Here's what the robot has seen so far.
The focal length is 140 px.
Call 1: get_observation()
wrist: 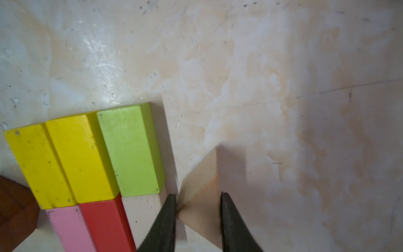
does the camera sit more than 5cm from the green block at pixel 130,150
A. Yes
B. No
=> A
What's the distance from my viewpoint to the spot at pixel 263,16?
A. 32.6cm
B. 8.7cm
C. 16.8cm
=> B
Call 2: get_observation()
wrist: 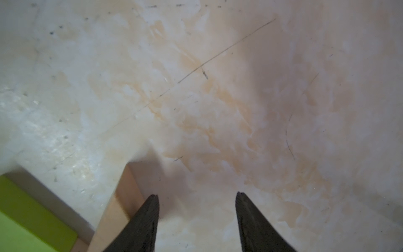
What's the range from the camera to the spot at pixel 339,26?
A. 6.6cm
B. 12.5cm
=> B
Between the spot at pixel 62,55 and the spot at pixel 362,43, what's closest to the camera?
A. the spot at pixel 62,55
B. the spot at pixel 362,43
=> A
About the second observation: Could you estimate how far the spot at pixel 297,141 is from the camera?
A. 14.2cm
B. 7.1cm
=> A
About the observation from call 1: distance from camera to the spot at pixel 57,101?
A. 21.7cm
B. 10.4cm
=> B
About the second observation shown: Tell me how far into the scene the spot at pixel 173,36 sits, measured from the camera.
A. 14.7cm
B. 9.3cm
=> B
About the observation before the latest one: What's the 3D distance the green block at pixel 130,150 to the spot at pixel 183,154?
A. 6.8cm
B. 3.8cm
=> B
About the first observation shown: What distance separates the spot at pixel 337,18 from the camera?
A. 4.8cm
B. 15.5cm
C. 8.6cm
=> C
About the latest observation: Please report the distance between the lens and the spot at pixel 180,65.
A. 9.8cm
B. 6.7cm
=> A
